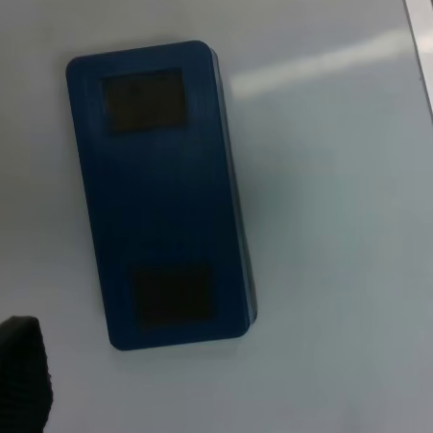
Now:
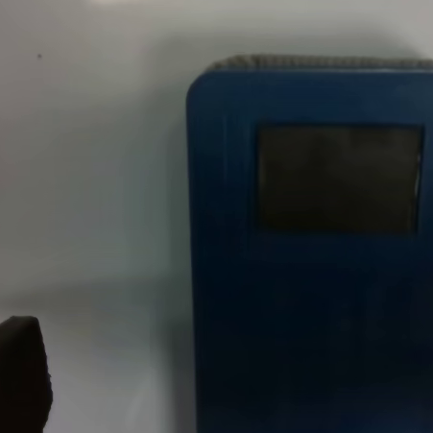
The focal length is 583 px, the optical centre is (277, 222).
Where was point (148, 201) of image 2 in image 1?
[57, 153]
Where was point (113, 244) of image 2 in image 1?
[40, 180]
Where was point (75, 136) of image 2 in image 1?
[15, 124]
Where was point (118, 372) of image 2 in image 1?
[50, 256]
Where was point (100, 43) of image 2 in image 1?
[24, 74]
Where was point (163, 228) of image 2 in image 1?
[67, 167]
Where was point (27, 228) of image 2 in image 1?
out of view
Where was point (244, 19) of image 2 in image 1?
[96, 52]
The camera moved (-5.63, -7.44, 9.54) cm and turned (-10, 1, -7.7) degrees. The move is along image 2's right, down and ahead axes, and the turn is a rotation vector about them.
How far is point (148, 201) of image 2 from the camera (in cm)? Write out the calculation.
In image 1: (57, 153)
Lens distortion: small
Without the rotation = (57, 153) rotated by (10, -1, 7.7) degrees = (55, 14)
Disparity in y = 14 - 201 = -187 px
Pixels from centre = 14 - 222 = -208 px
Depth = (focal length * move down - pixels from centre * move ahead) / disparity = (583 * (-7.44) - (-208) * 9.54) / (-187) = (-4337.52 - (-1984.32)) / (-187) = -2353.2 / (-187) = 12.6 cm
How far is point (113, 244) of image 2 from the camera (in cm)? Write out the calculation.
In image 1: (40, 180)
Lens distortion: small
Without the rotation = (40, 180) rotated by (10, -1, 7.7) degrees = (35, 41)
Disparity in y = 41 - 244 = -203 px
Pixels from centre = 41 - 222 = -181 px
Depth = (focal length * move down - pixels from centre * move ahead) / disparity = (583 * (-7.44) - (-181) * 9.54) / (-203) = (-4337.52 - (-1726.74)) / (-203) = -2610.78 / (-203) = 12.9 cm
